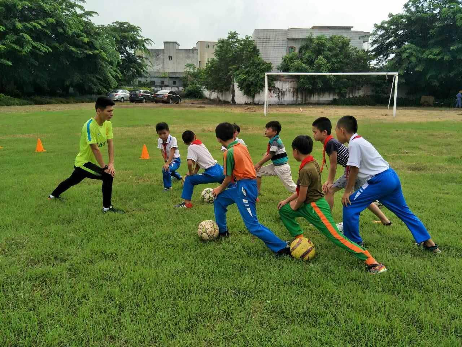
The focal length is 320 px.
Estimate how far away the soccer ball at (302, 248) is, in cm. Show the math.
Edges: (290, 248), (315, 248)
Actual span ~ 27.9 cm
Apparent span = 315 - 290 = 25 px
Depth = focal length * actual span / apparent span = 320 * 27.9 / 25 = 357.1 cm
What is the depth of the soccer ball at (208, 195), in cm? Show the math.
Edges: (207, 187), (207, 202)
Actual span ~ 26.1 cm
Apparent span = 202 - 187 = 15 px
Depth = focal length * actual span / apparent span = 320 * 26.1 / 15 = 556.8 cm
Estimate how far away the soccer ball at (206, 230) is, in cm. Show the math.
Edges: (197, 230), (219, 230)
Actual span ~ 27.5 cm
Apparent span = 219 - 197 = 22 px
Depth = focal length * actual span / apparent span = 320 * 27.5 / 22 = 400.0 cm
